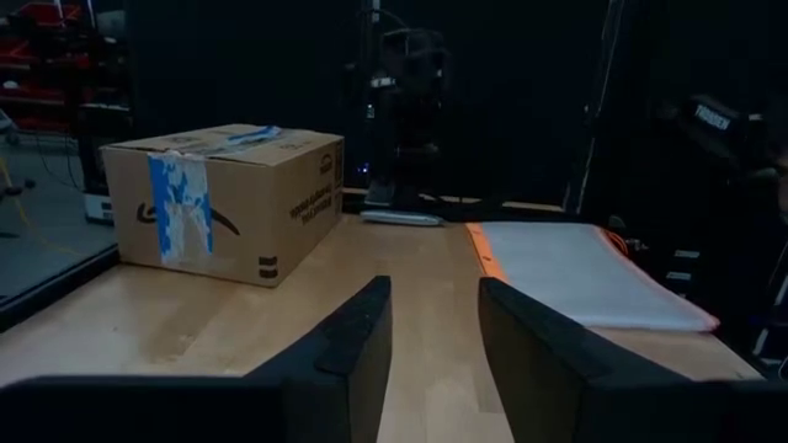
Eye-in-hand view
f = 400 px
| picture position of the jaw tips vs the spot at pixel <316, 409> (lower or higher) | higher |
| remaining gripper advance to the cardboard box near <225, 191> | 13in |
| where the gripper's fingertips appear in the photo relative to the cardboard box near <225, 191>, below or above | below |
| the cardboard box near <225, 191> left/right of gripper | left |
